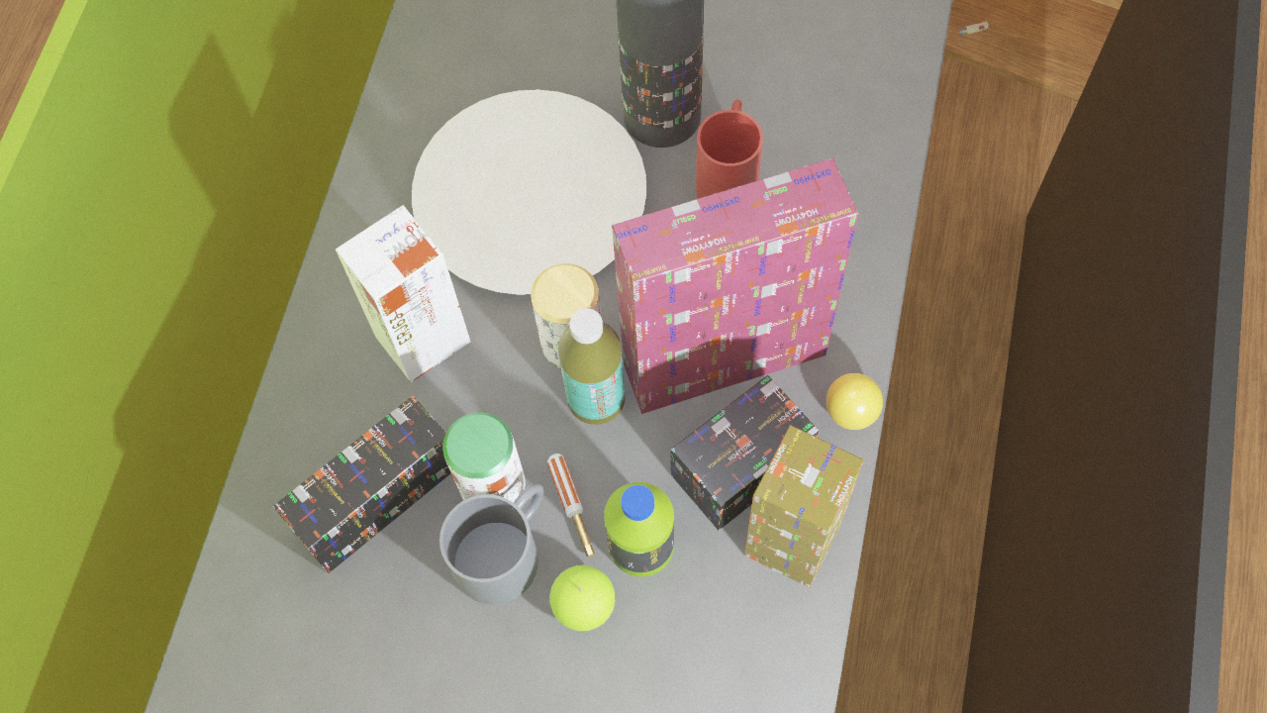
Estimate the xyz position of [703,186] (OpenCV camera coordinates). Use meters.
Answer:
(0.074, -0.181, 1.547)

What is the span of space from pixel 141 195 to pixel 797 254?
2.268 feet

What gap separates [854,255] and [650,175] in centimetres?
24.2

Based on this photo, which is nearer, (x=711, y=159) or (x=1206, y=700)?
(x=1206, y=700)

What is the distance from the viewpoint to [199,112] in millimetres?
1588

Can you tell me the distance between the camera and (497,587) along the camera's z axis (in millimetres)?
1359

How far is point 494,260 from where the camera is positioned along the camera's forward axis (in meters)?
1.554

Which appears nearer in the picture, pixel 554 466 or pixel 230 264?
pixel 554 466

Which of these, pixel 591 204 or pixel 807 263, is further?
pixel 591 204

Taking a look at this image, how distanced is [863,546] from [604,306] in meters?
0.857

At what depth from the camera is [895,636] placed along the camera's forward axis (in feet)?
7.108

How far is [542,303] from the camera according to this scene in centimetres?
140.7

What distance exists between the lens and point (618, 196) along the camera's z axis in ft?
5.186

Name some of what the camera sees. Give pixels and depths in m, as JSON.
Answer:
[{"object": "mug", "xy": [728, 147], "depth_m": 1.571}]

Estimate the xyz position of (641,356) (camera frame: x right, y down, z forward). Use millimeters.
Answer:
(8, 0, 1357)

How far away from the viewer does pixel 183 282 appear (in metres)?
1.630

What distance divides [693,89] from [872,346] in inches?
13.04

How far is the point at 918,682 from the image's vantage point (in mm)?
2138
